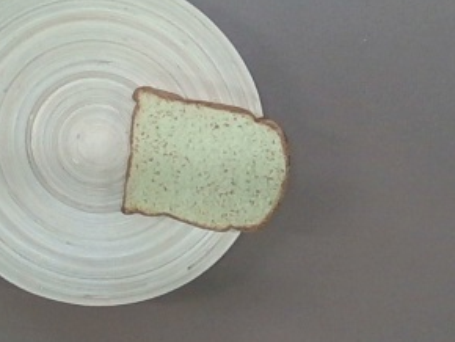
The plate located at (x=38, y=74) is the destination. Which way should the bread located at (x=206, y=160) be pushed: left or right?
Answer: Left
Say whether the bread appears up or down from the plate located at (x=38, y=74) in the image.
Answer: Down
Is the bread too wide to be grasped by fingers that can open only to 8 inches? Answer yes or no.
Answer: No
